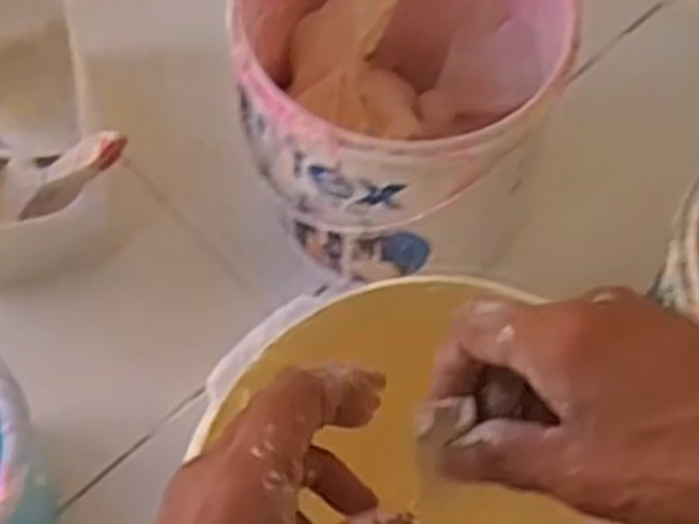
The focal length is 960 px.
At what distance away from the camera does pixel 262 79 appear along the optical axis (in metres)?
0.488

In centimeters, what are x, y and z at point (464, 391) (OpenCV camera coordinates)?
(4.1, 4.6, 33.9)

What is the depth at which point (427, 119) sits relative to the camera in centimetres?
66.2

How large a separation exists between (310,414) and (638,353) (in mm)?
104

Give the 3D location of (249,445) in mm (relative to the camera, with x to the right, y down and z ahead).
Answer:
(-30, 56, 291)

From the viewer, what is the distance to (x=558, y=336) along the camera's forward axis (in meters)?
0.290

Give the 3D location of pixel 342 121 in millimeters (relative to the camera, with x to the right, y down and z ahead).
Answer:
(-4, -86, 593)

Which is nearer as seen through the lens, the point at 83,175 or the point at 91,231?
the point at 83,175

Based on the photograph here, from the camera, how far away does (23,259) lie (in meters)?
0.597

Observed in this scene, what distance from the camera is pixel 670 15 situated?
76.3cm

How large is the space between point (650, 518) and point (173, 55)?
1.876 feet

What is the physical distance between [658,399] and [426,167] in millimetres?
229

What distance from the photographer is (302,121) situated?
0.480 meters

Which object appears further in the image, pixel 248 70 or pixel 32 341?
pixel 32 341

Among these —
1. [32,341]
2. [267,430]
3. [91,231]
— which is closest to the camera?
[267,430]

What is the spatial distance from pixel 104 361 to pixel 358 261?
23.0cm

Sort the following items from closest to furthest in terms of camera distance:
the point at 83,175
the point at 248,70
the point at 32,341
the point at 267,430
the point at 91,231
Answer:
the point at 267,430
the point at 248,70
the point at 83,175
the point at 91,231
the point at 32,341

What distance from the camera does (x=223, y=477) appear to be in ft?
0.938

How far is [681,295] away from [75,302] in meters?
0.431

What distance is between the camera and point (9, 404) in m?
0.488

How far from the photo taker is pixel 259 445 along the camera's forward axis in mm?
291

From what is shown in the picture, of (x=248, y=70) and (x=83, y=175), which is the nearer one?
(x=248, y=70)

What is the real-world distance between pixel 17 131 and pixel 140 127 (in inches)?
4.30
